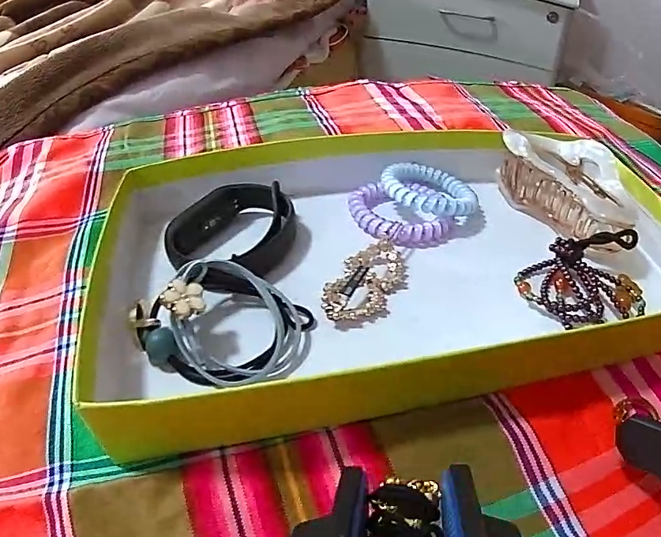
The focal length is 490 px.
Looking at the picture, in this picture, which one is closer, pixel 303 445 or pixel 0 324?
pixel 303 445

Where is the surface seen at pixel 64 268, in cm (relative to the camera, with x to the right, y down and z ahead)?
(-13.7, -0.5, 22.3)

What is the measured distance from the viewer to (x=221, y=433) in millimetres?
143

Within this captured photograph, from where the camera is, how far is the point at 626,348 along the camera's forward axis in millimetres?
166

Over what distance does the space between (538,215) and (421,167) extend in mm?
70

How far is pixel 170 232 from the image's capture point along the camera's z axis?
8.41 inches

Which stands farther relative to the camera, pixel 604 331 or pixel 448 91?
pixel 448 91

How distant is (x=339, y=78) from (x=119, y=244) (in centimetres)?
79.2

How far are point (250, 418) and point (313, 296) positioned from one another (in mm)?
71

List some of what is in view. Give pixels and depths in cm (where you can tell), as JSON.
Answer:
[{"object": "yellow-green tray", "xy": [410, 388], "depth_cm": 14.7}, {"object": "beaded bracelet", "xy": [580, 285]}, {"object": "black band", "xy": [223, 216]}, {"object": "gold brooch", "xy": [365, 283], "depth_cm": 20.4}]

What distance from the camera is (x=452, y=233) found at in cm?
23.6

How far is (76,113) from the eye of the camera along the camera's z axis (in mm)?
456

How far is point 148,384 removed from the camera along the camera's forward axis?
169 millimetres

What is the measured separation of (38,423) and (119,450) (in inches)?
1.87

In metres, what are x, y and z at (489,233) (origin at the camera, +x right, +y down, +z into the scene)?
(0.079, -0.019, 0.237)

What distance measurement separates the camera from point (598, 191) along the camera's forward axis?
23.2 centimetres

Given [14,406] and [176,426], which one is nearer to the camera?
[176,426]

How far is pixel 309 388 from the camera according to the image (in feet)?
0.448
